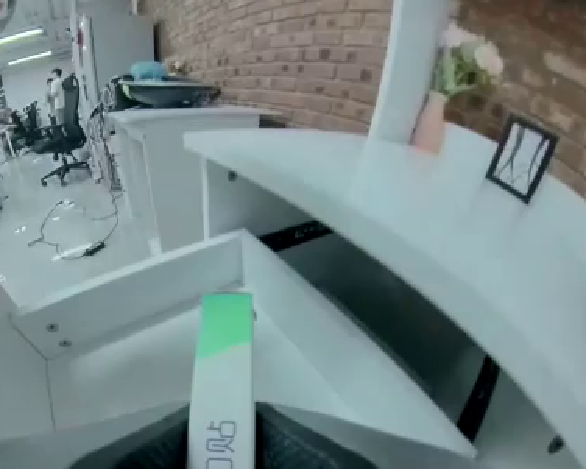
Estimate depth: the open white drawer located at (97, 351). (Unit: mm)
182
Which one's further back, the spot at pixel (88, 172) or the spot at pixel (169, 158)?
spot at pixel (88, 172)
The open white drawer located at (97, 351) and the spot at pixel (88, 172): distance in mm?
2909
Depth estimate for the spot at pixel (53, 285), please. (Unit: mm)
818
